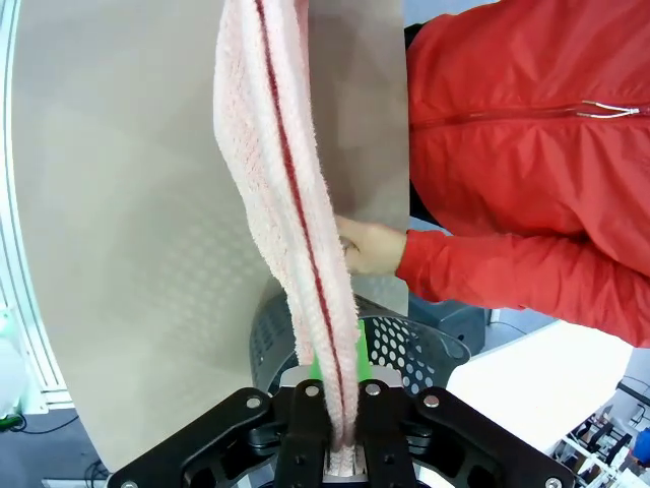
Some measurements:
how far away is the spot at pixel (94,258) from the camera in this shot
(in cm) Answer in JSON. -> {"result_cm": 43.9}
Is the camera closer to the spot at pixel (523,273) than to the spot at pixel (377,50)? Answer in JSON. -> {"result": true}
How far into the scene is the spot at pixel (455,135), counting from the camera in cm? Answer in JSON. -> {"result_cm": 47.1}
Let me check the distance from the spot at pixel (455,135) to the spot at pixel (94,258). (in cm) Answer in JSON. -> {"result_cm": 52.8}
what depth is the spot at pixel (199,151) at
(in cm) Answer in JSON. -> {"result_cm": 45.9}
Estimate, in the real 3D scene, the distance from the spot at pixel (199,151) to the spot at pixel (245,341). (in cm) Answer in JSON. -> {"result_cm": 28.8}
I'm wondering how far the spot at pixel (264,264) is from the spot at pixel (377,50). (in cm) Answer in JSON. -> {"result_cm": 37.2}
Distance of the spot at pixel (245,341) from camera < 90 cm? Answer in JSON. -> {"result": true}
